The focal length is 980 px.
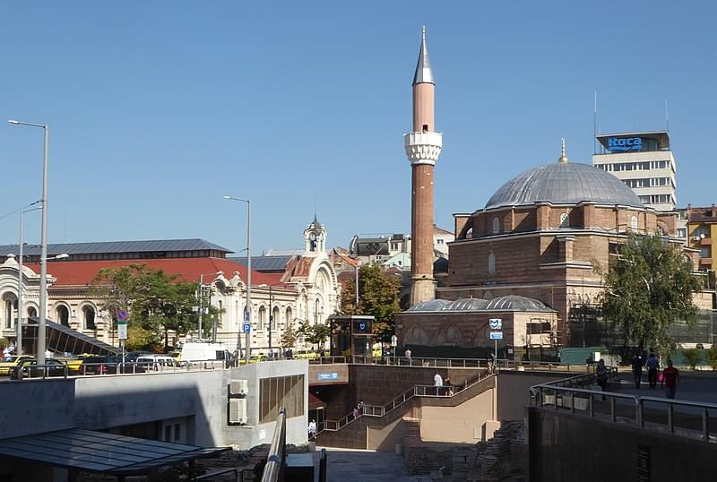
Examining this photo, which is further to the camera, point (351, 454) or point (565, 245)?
point (565, 245)

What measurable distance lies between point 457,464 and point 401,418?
12.6m

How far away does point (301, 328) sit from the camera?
75438 millimetres

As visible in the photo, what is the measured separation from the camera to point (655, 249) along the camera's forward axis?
5994cm

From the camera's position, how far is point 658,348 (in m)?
57.3

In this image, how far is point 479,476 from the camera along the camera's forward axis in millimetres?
31203

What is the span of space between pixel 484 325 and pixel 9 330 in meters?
38.0

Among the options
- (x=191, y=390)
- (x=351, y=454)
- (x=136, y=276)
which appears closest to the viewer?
(x=191, y=390)

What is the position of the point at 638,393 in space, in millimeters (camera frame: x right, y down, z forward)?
(8096, 4417, 28453)

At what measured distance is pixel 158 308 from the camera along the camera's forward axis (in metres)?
69.9

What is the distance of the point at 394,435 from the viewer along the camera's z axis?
1951 inches

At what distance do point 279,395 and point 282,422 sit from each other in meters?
18.5

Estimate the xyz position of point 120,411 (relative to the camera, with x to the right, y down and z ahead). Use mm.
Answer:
(-7188, 5158, 29734)

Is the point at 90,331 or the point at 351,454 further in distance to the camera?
the point at 90,331

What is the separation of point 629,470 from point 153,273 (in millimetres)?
59995

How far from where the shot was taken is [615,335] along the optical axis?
64.7 m

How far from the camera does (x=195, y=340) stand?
62750 mm

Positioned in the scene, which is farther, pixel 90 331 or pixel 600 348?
pixel 90 331

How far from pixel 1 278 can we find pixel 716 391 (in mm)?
61662

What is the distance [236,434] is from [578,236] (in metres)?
39.5

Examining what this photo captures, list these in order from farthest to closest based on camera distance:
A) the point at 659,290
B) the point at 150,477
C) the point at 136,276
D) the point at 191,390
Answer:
the point at 136,276, the point at 659,290, the point at 191,390, the point at 150,477

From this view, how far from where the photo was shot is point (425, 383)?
54.2 meters

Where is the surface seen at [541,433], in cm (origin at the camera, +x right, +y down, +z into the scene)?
(411, 431, 2208)
